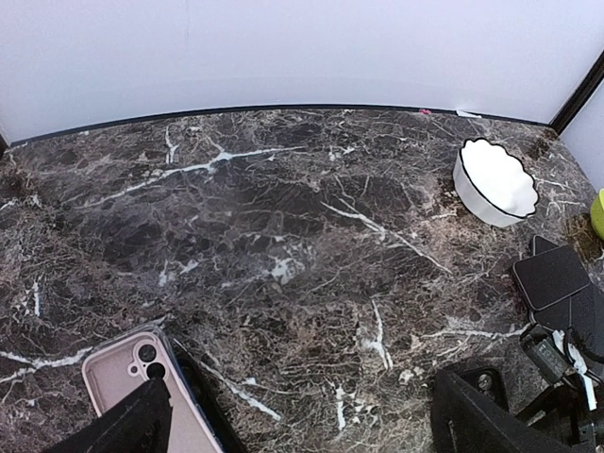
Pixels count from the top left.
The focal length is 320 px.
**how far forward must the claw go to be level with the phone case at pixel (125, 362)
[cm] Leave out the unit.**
9.7

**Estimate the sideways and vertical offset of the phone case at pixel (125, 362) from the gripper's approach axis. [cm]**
14.2 left / 10.5 down

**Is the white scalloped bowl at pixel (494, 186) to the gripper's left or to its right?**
right

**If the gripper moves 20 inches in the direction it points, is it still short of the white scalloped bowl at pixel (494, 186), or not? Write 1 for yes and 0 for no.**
0

